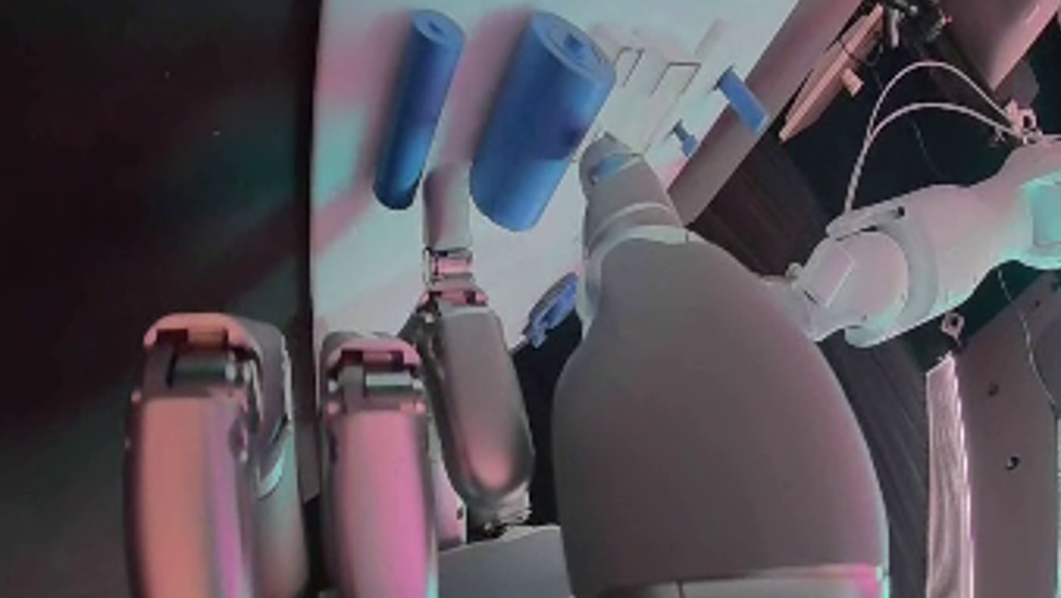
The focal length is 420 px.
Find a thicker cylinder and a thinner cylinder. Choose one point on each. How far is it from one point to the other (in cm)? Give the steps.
Thicker cylinder: at (543, 120), depth ≈ 12.7 cm
Thinner cylinder: at (420, 104), depth ≈ 10.0 cm
Gap across the image ≈ 3.2 cm
Depth gap = 12.7 - 10.0 = 2.7 cm
Total distance = sqrt(gap across the image^2 + depth gap^2) = sqrt(3.2^2 + 2.7^2) = 4.2 cm
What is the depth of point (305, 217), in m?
0.123
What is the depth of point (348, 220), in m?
0.134
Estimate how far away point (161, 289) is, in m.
0.094
